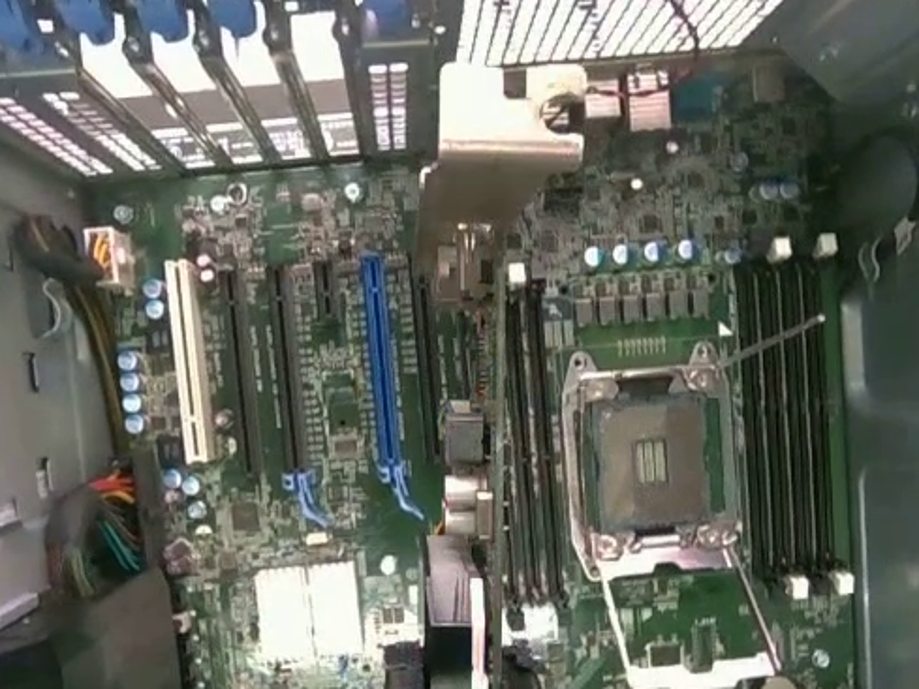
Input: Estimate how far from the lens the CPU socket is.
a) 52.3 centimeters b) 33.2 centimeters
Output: b) 33.2 centimeters
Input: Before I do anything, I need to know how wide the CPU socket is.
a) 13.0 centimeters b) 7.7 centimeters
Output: b) 7.7 centimeters
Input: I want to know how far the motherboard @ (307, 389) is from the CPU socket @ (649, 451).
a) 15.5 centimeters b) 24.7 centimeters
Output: a) 15.5 centimeters
